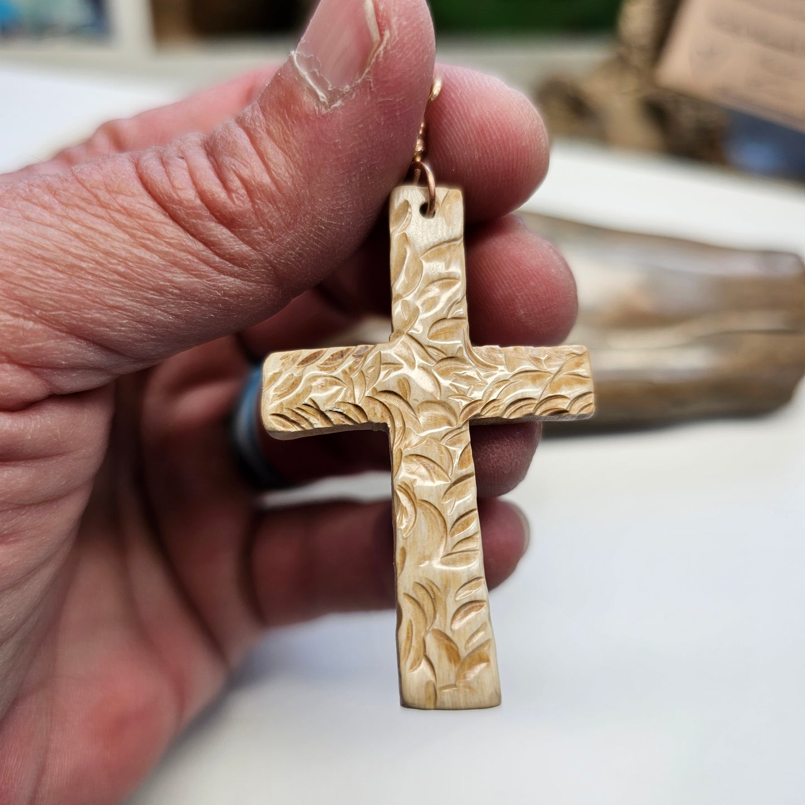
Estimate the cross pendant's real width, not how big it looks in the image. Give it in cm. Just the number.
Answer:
3.6
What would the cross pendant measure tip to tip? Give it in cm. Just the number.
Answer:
5.9
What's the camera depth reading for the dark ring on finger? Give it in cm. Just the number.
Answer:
17.3
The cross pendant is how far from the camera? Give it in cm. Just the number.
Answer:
13.0
